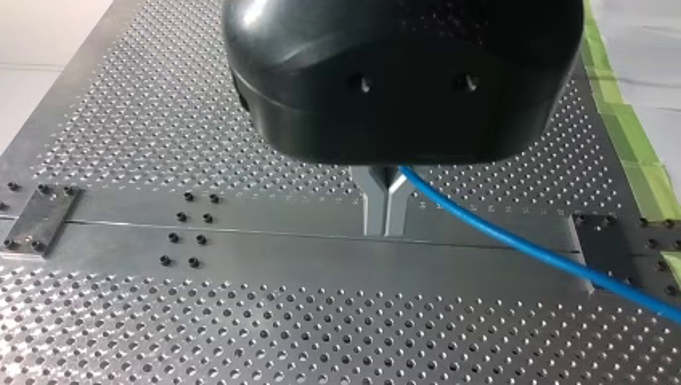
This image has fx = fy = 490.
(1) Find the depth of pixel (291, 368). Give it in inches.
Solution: 17.6 inches
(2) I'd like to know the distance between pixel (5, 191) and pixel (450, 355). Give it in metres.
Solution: 0.538 metres
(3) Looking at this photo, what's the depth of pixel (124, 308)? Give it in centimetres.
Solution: 48.6 centimetres
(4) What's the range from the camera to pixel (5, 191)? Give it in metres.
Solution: 0.578 metres
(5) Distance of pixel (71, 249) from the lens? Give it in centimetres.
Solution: 52.8 centimetres
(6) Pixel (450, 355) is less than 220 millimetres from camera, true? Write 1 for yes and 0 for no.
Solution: 0
